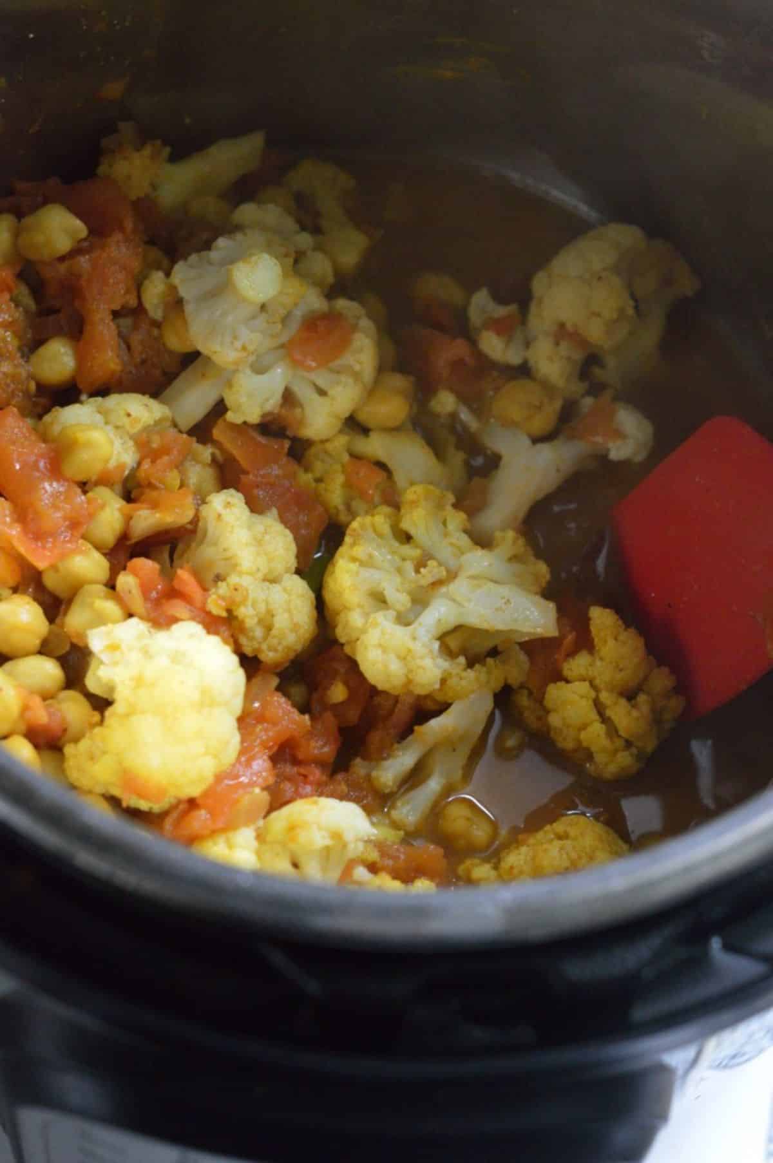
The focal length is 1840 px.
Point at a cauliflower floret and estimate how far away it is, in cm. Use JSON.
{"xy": [429, 597], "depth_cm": 33.9}
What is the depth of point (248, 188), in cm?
36.9
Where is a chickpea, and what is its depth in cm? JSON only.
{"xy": [527, 406], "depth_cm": 36.4}
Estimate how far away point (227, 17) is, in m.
0.345
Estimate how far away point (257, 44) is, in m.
0.352
